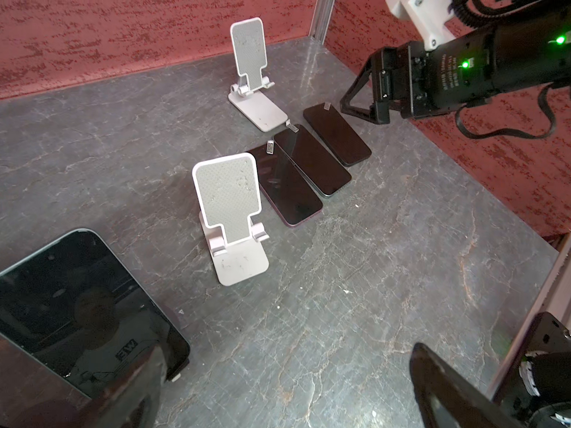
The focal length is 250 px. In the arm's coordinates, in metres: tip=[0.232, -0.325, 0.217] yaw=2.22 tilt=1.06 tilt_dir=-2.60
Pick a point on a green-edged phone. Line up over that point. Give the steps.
Green-edged phone: at (71, 307)
Going straight down, the gripper lands at: (252, 378)
Error right in the image ≈ -0.135 m
Error up in the image ≈ 0.035 m
Image right, in the arm's axes = (cos(yaw), sin(yaw)) = (cos(2.22), sin(2.22)) = (-0.605, 0.797)
Image up, in the arm's axes = (-sin(yaw), cos(yaw)) = (-0.797, -0.605)
Move = error right * image right + error up * image up = -0.135 * (-0.605, 0.797) + 0.035 * (-0.797, -0.605) = (0.054, -0.129) m
Target = tip + move = (0.232, -0.325) + (0.054, -0.129) = (0.286, -0.454) m
Distance to move = sqrt(0.054^2 + (-0.129)^2) = 0.140 m
Lined up already (within 0.02 m)? 0.140 >= 0.02, so no
